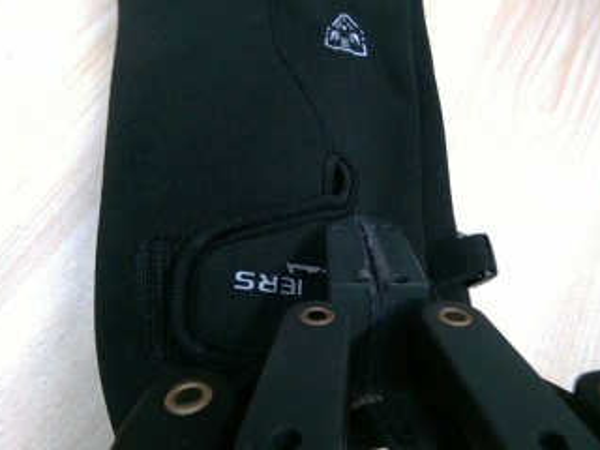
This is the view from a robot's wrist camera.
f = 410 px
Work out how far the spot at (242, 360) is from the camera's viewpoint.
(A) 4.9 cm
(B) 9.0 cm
(B) 9.0 cm
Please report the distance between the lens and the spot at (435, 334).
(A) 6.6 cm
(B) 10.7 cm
(A) 6.6 cm
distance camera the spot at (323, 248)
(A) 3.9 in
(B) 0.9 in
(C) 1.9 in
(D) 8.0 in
(A) 3.9 in
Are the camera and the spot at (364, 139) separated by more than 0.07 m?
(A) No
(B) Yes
(B) Yes
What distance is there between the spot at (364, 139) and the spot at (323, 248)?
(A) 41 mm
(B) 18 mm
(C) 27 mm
(A) 41 mm
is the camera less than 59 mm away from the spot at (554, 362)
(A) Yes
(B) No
(B) No
